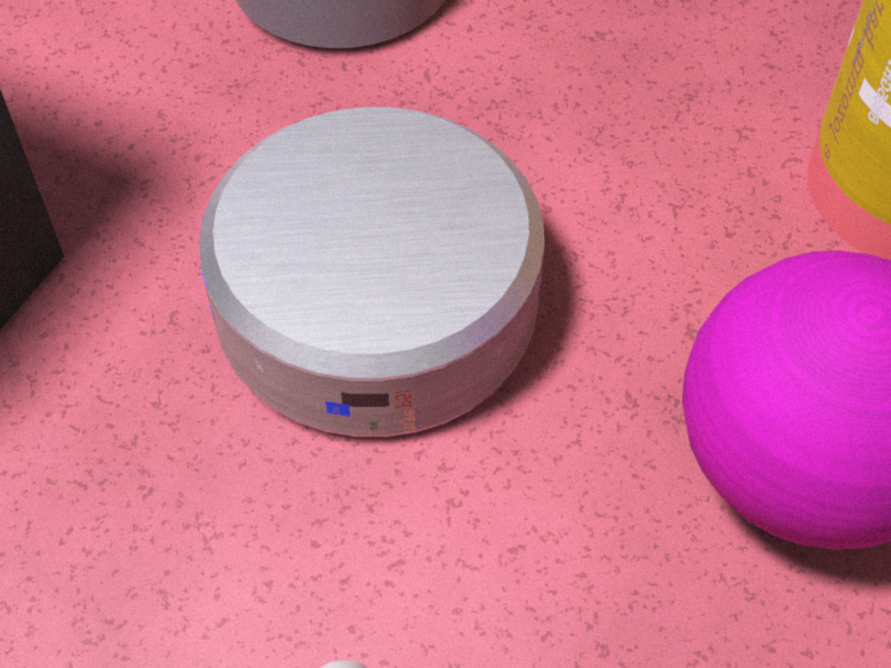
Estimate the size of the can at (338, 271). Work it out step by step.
Physical span ≈ 8.2 cm
Opposite edges: (202, 271), (541, 271)
Apparent span = 541 - 202 = 339 px
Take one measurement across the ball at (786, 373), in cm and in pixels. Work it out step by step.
Physical span ≈ 6.2 cm
Opposite edges: (786, 257), (786, 539)
Apparent span = 539 - 257 = 282 px
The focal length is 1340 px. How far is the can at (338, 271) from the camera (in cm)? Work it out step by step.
Distance = focal length · physical span / apparent span = 1340 · 8.2 / 339 = 32.4 cm
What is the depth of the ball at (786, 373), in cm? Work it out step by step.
Distance = focal length · physical span / apparent span = 1340 · 6.2 / 282 = 29.5 cm
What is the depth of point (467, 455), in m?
0.330
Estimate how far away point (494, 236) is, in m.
0.324
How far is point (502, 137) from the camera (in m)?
0.389
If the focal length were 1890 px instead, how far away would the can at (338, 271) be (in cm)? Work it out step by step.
Distance = focal length · physical span / apparent span = 1890 · 8.2 / 339 = 45.7 cm
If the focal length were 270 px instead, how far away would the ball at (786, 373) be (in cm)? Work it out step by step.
Distance = focal length · physical span / apparent span = 270 · 6.2 / 282 = 5.9 cm
